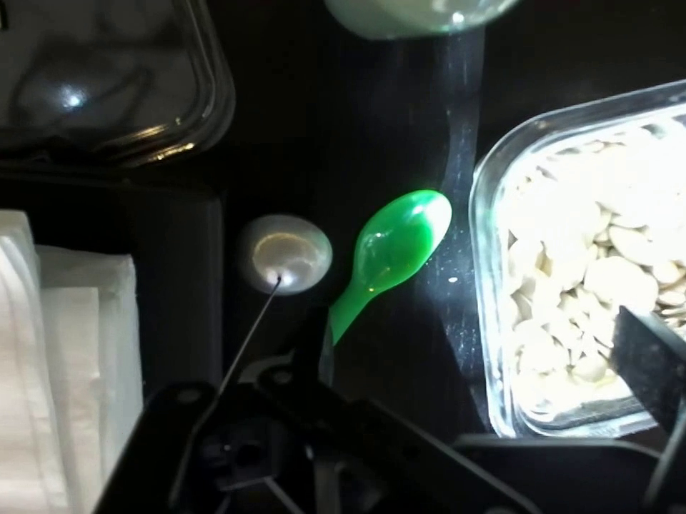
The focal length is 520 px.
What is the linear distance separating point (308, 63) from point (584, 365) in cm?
20.0

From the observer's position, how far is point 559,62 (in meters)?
0.22

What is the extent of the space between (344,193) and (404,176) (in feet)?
0.09

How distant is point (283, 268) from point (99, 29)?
109 mm

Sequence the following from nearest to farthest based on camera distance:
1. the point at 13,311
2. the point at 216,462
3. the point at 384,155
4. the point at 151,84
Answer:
the point at 216,462, the point at 13,311, the point at 151,84, the point at 384,155

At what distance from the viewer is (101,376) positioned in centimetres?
16.4

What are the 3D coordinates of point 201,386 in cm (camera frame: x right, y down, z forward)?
(-3.0, 2.7, 11.3)

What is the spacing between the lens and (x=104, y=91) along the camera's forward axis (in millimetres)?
204

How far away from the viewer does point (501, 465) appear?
0.291 ft

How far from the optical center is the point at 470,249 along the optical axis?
0.827 ft

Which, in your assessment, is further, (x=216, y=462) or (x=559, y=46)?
(x=559, y=46)

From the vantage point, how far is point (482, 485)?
7.3 cm

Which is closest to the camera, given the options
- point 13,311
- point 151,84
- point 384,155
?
point 13,311

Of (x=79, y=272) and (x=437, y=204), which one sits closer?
(x=79, y=272)

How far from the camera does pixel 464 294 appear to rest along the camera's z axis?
10.26 inches

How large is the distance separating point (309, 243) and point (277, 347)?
2.50 inches

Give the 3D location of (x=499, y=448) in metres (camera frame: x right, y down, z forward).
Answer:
(0.028, 0.035, 0.093)

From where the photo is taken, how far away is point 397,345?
0.884 feet

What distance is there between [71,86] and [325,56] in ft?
0.31

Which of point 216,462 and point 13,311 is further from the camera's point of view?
point 13,311

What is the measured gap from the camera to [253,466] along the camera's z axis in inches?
4.55

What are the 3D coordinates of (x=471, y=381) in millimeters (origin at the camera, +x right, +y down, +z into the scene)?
(70, 68, 282)

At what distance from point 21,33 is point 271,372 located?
16.3cm
